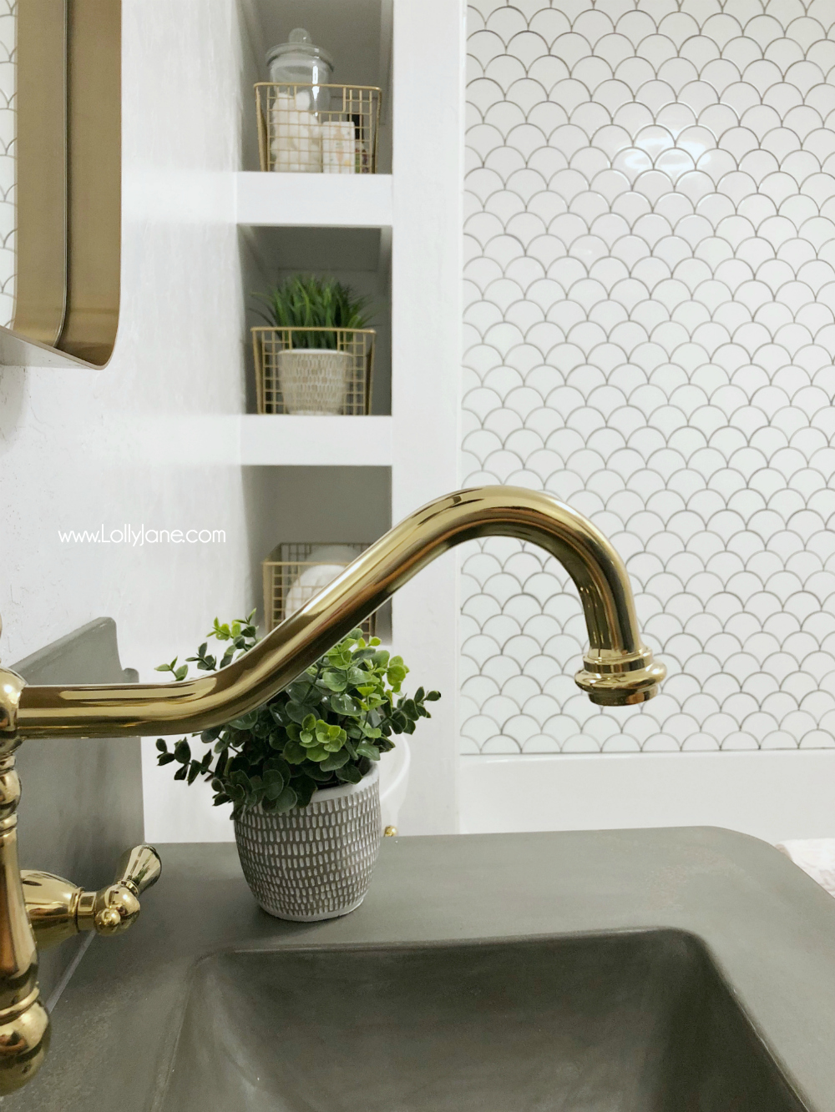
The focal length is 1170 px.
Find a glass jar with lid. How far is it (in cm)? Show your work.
Position in the image: (302, 70)
Edge pixels: (290, 32), (322, 110)
Size in the image = sqrt((322 - 290)**2 + (110 - 32)**2) = 84 px
Actual size ~ 14.1 cm
Distance = focal length * actual size / size in the image = 1170 * 14.1 / 84 = 196.4 cm
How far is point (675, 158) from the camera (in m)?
2.566
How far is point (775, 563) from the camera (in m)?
2.668
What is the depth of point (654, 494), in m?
2.633
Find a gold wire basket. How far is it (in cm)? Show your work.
Position in the image: (317, 128)
Edge pixels: (259, 123), (377, 133)
Size in the image = sqrt((377 - 259)**2 + (133 - 123)**2) = 118 px
Actual size ~ 20.1 cm
Distance = focal length * actual size / size in the image = 1170 * 20.1 / 118 = 199.3 cm
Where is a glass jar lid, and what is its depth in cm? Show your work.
Position in the image: (300, 47)
Edge pixels: (269, 50), (330, 54)
Size in the image = sqrt((330 - 269)**2 + (54 - 50)**2) = 61 px
Actual size ~ 10.3 cm
Distance = focal length * actual size / size in the image = 1170 * 10.3 / 61 = 197.6 cm
